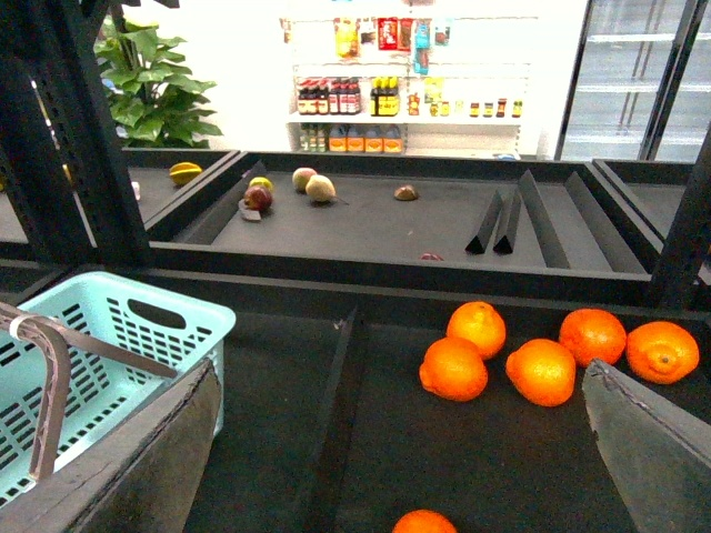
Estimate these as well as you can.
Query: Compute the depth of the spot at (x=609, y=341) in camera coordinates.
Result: 62.7 cm
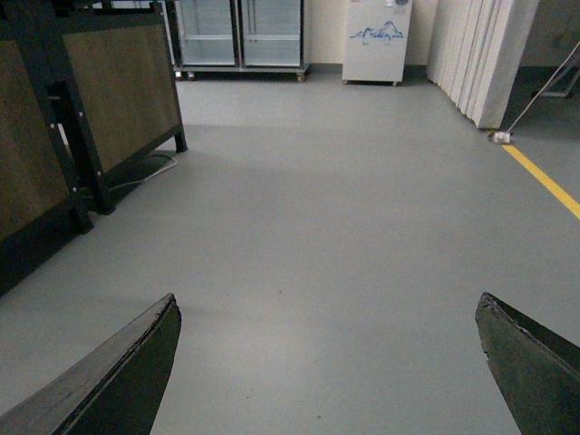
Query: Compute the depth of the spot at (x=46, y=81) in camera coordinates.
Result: 99.8 cm
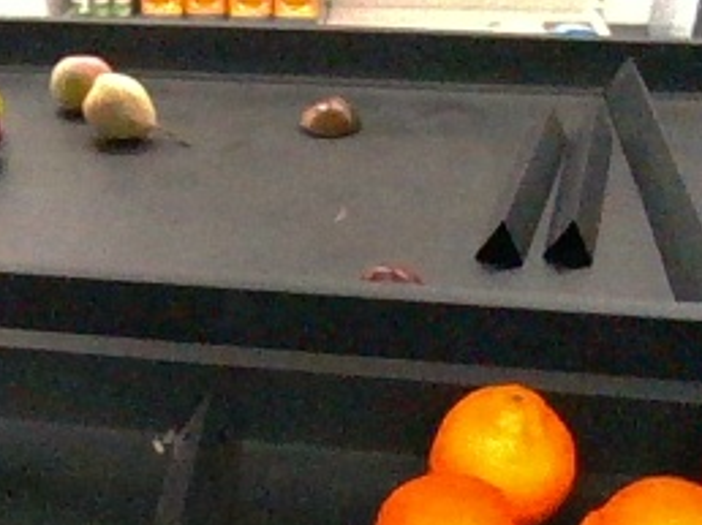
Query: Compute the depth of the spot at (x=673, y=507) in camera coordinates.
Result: 62.9 cm
